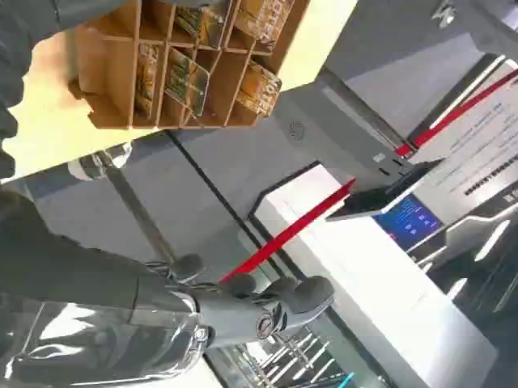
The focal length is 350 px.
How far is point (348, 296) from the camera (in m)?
3.499
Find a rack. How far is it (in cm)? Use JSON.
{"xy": [141, 23], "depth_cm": 30.4}
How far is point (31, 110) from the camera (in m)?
0.365
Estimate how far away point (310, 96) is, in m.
1.588
